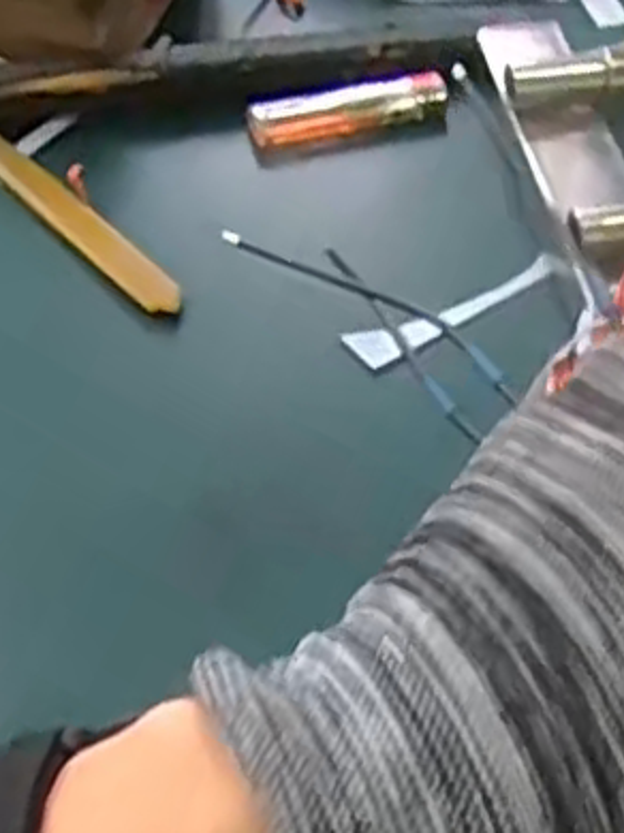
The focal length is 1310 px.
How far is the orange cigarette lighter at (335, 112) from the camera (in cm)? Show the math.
Edges: (248, 131), (448, 94)
True size ≈ 8.7 cm
Size in the image = sqrt((448 - 248)^2 + (131 - 94)^2) = 203 px
Depth = focal length * true size / size in the image = 1310 * 8.7 / 203 = 56.1 cm
